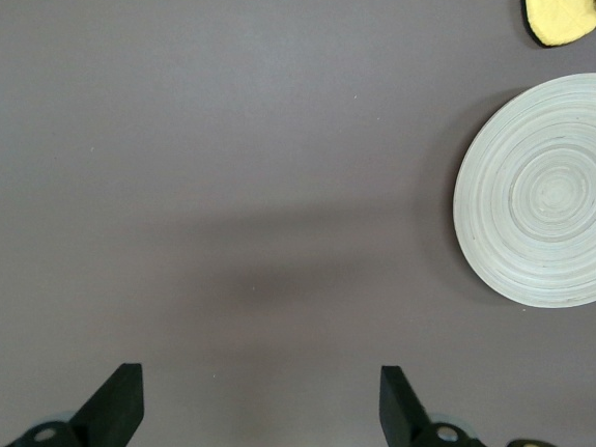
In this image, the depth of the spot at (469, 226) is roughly 524 mm.
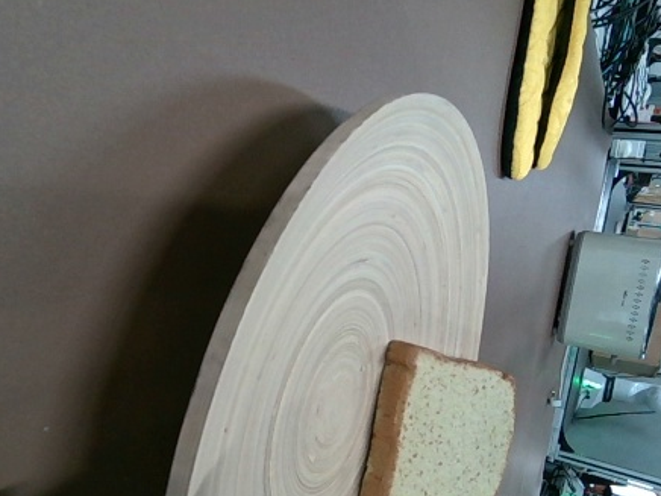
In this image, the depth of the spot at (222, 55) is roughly 192 mm.
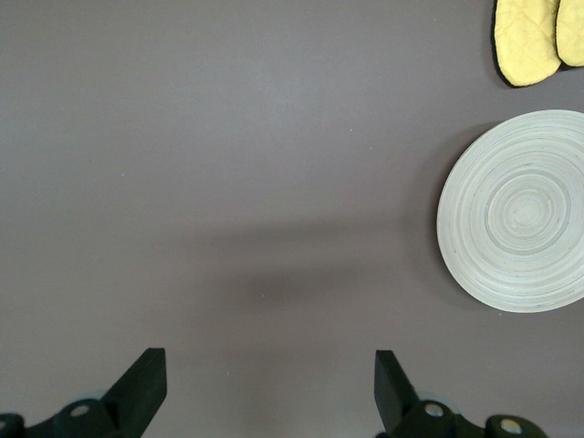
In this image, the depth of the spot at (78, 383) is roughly 592 mm.
